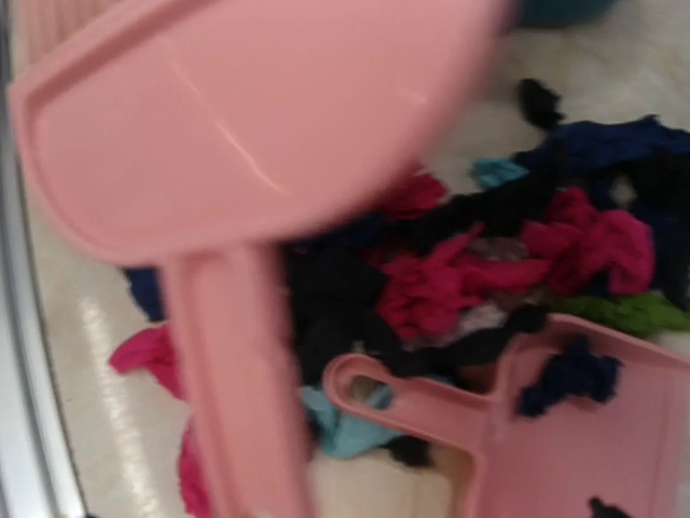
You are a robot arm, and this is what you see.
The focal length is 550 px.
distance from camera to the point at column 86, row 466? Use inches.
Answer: ~10.4 inches.
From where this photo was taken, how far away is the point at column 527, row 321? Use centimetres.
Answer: ~25.4 centimetres.
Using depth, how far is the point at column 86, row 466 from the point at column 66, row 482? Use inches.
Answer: ~0.6 inches.
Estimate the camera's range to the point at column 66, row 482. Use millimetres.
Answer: ~259 millimetres.
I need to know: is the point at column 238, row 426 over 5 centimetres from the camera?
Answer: Yes.
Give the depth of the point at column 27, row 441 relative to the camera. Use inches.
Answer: ~10.5 inches.
